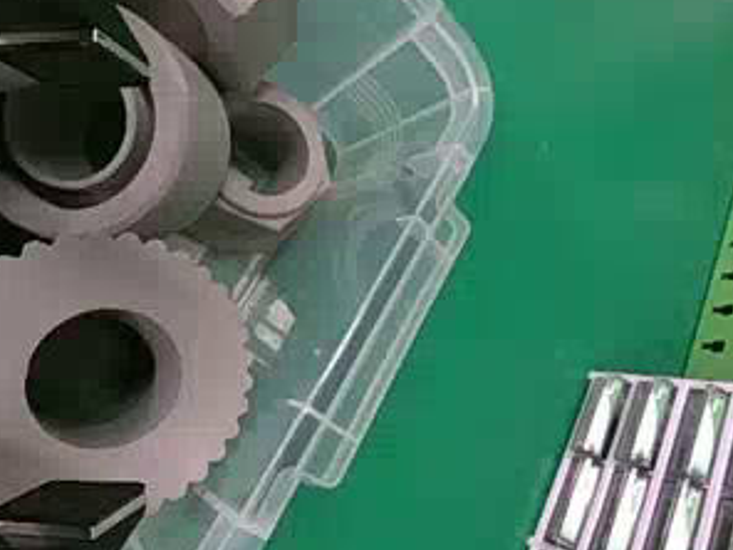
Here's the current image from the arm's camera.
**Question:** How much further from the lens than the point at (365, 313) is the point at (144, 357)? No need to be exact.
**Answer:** 4cm

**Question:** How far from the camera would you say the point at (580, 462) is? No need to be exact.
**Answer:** 44cm

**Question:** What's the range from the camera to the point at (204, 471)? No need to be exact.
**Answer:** 21cm

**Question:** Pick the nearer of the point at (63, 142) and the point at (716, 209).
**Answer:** the point at (63, 142)

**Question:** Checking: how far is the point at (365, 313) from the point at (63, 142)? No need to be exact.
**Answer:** 15cm

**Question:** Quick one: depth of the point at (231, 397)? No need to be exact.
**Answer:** 22cm

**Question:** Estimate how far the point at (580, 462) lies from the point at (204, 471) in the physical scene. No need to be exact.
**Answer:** 34cm

